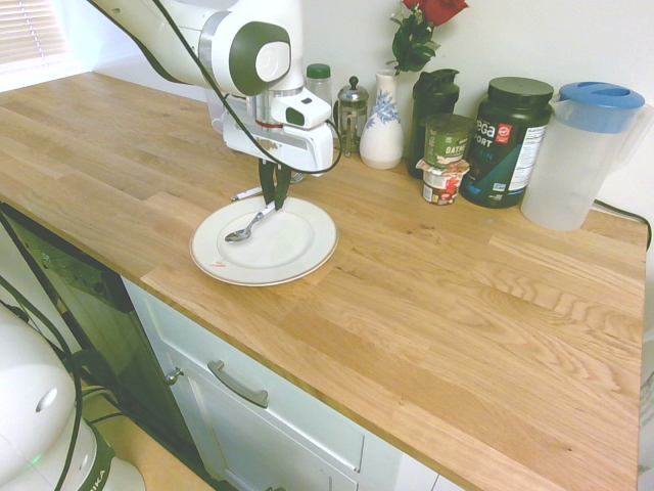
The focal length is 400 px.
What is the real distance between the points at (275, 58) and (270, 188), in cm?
24.7
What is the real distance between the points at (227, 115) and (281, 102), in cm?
12.9
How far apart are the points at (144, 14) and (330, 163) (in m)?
0.307
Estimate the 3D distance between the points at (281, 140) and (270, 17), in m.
0.180
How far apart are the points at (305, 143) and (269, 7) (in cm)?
18.5
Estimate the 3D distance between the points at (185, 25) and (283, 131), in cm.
19.3
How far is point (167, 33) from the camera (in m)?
0.483
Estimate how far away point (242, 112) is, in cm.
63.6
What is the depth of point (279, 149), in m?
0.637
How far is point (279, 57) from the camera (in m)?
0.498
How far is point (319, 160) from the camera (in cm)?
60.6
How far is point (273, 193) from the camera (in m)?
0.714
